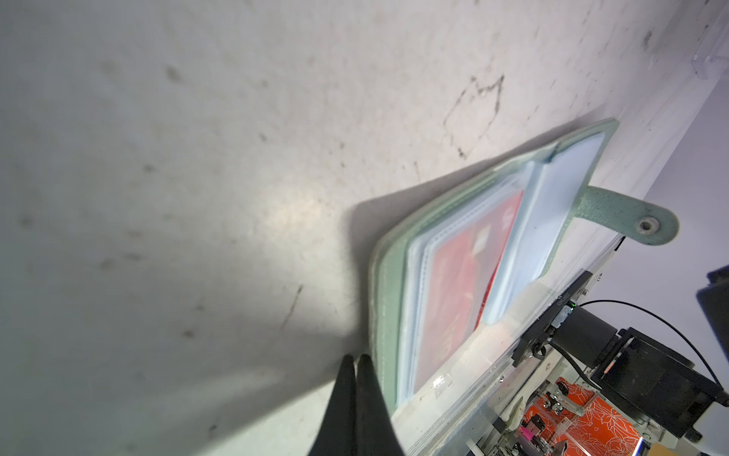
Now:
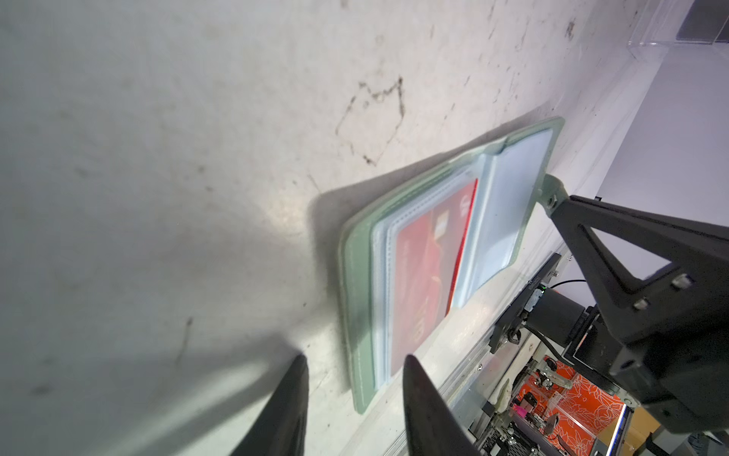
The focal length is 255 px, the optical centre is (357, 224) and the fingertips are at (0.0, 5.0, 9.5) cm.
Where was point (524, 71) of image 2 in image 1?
[600, 78]
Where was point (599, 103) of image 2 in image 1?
[656, 117]
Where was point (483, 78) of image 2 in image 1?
[566, 81]
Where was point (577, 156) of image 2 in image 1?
[625, 172]
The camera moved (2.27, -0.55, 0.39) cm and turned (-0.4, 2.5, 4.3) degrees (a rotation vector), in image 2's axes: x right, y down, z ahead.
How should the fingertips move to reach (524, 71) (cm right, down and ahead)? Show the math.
Match in image 1: (600, 78)
Lens distortion: small
Corrected for the turn = (600, 78) rotated by (0.4, -2.5, -4.3) degrees = (569, 64)
Parallax in x = 569 - 524 = 45 px
Pixels from centre = 569 - 357 = 212 px
Depth = (focal length × move right - pixels from centre × move ahead) / parallax = (255 × 2.27 - 212 × 0.39) / 45 = (578.85 - 82.68) / 45 = 496.17 / 45 = 11.0 cm
Right of the camera ≈ 7.2 cm
Down from the camera ≈ -6.2 cm
From the fingertips = (right, down, depth) - fingertips = (7.2, -6.2, 11.0) - (0.0, 5.0, 9.5) = (7.2, -11.2, 1.5) cm
Between the fingers? no
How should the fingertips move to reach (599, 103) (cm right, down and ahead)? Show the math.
Match in image 1: (656, 117)
Lens distortion: small
Corrected for the turn = (656, 117) rotated by (0.4, -2.5, -4.3) degrees = (623, 99)
Parallax in x = 623 - 599 = 24 px
Pixels from centre = 623 - 357 = 266 px
Depth = (focal length × move right - pixels from centre × move ahead) / parallax = (255 × 2.27 - 266 × 0.39) / 24 = (578.85 - 103.74) / 24 = 475.11 / 24 = 19.8 cm
Right of the camera ≈ 18.9 cm
Down from the camera ≈ -8.8 cm
From the fingertips = (right, down, depth) - fingertips = (18.9, -8.8, 19.8) - (0.0, 5.0, 9.5) = (18.9, -13.8, 10.3) cm
Between the fingers? no
